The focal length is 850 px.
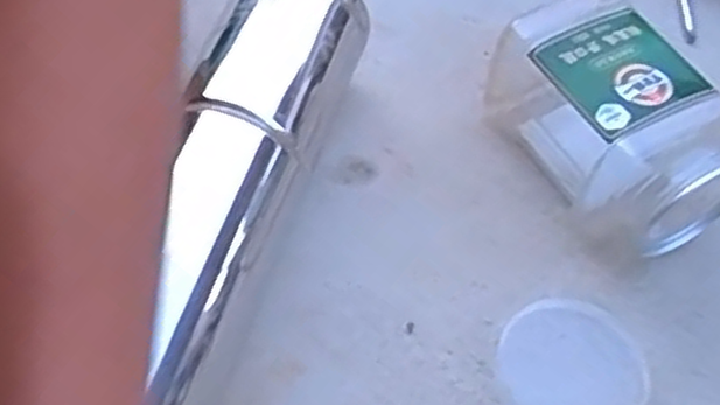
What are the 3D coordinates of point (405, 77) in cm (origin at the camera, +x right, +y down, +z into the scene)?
(3.2, -8.9, 60.6)

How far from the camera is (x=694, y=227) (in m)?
0.506

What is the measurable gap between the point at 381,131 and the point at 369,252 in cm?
9.6

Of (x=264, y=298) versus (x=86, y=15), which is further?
(x=264, y=298)

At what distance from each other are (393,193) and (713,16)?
30.3 cm

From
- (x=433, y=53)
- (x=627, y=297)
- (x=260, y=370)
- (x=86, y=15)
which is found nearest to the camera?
(x=86, y=15)

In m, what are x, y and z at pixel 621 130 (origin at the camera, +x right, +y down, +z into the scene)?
(0.145, -0.040, 0.478)

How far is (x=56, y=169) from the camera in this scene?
230mm

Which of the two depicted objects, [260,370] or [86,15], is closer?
[86,15]

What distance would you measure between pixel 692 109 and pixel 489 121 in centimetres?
13.3

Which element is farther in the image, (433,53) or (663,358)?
(433,53)

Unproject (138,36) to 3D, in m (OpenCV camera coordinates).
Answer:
(-0.061, -0.045, 0.231)

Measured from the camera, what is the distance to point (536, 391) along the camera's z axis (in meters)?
0.472

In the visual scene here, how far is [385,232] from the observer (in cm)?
52.9

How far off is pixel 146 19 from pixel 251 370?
26.9cm

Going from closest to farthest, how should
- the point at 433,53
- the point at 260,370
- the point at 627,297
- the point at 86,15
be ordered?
the point at 86,15, the point at 260,370, the point at 627,297, the point at 433,53

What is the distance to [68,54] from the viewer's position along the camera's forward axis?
22.4cm

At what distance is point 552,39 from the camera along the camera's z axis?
51.3 cm

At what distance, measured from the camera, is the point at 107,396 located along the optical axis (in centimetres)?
23.0

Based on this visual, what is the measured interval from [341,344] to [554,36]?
8.75 inches

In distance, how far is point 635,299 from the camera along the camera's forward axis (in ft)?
1.672

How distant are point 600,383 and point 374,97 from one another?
0.789ft

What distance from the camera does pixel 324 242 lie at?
519 mm
